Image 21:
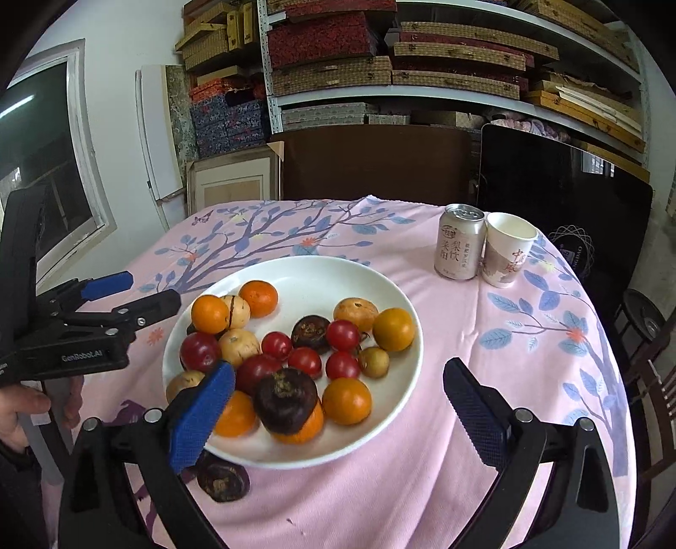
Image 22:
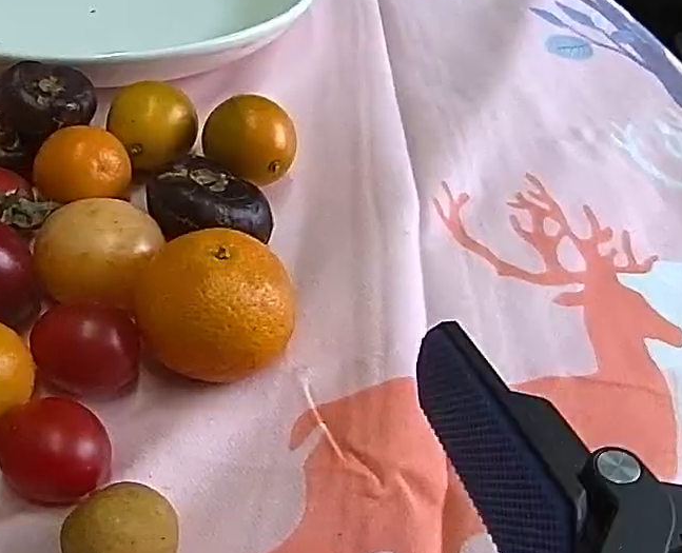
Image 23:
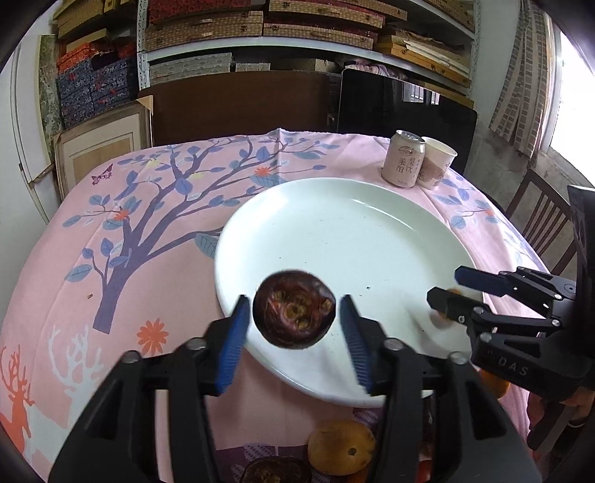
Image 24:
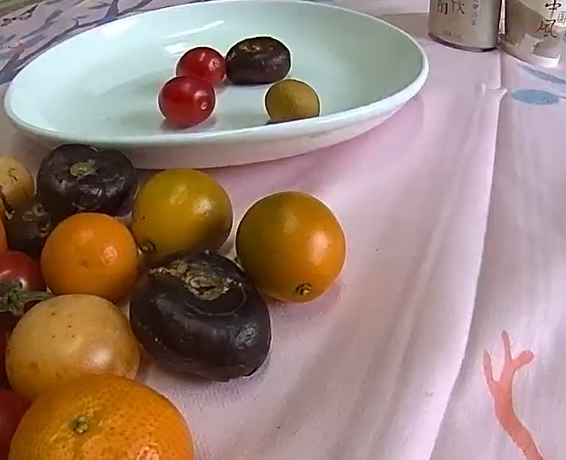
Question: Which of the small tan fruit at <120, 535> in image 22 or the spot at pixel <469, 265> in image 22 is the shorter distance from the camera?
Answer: The small tan fruit at <120, 535> in image 22.

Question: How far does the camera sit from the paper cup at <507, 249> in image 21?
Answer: 10.4 inches.

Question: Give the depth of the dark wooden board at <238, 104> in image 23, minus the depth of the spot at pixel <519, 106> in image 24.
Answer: 21.9 inches.

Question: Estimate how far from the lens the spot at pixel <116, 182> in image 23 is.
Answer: 12.5 inches.

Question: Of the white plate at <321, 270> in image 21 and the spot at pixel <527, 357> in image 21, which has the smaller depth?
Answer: The spot at pixel <527, 357> in image 21.

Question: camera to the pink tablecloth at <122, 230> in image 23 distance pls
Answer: 9.2 inches.

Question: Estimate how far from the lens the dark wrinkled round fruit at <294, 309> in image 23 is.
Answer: 4.1 inches.

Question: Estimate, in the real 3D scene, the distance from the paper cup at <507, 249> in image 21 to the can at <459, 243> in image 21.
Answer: 2.5 inches.

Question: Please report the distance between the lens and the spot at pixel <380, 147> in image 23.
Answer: 18.8 inches.

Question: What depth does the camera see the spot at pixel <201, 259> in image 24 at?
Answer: 6.3 inches.

